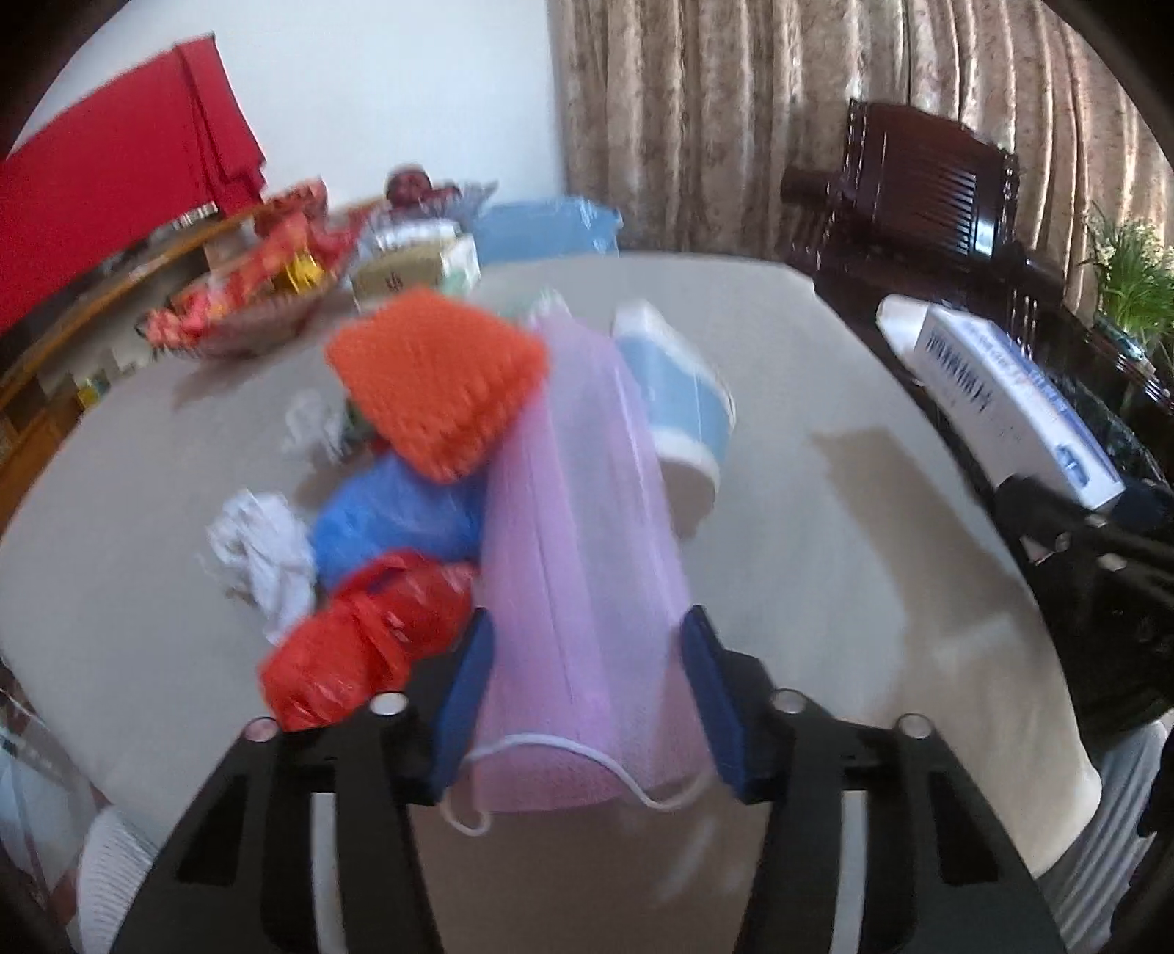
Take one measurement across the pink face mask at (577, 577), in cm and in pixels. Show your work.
True size ≈ 6.2 cm
Opposite edges: (482, 566), (687, 590)
Apparent size = √((687 - 482)² + (590 - 566)²) = 206 px
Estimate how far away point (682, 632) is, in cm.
11.4
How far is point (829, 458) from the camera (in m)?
0.216
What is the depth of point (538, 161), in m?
1.907
